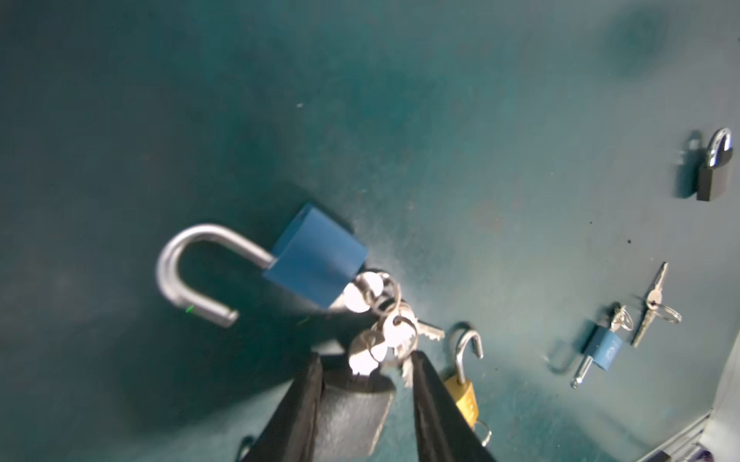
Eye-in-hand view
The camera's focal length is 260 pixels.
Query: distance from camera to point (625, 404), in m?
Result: 0.255 m
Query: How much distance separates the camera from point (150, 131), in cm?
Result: 6.7 cm
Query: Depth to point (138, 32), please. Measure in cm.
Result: 6.2 cm
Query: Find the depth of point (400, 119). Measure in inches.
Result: 3.7 in
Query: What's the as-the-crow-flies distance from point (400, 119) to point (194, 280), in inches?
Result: 3.3 in
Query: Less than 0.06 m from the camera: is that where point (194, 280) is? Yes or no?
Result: No
